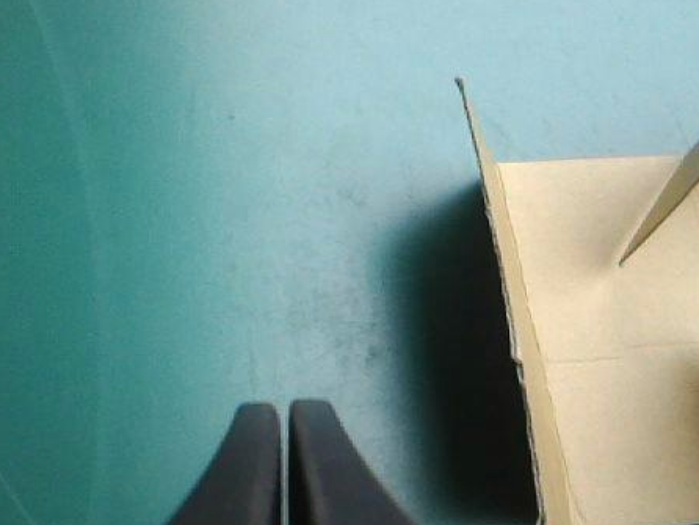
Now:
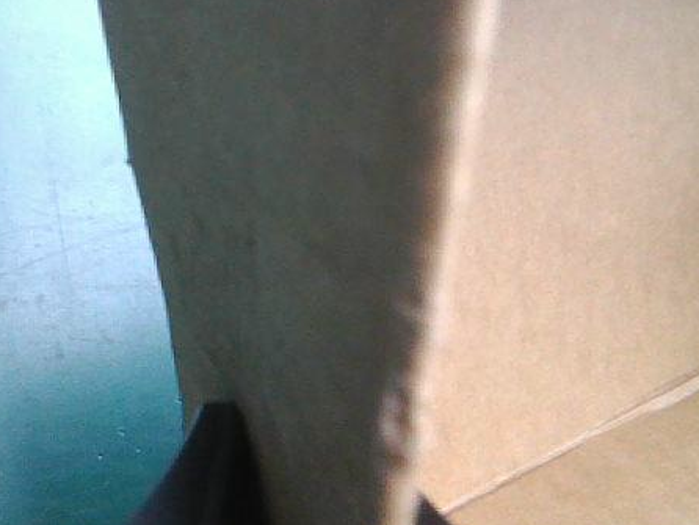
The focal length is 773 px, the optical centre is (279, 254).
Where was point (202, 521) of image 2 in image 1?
on the gripper
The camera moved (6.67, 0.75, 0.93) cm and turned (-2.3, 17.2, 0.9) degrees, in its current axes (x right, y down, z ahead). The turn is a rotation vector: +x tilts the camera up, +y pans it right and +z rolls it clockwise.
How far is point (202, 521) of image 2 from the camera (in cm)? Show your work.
In image 1: it moves with the camera, so can't triangulate
Depth by eye: about 8.3 cm
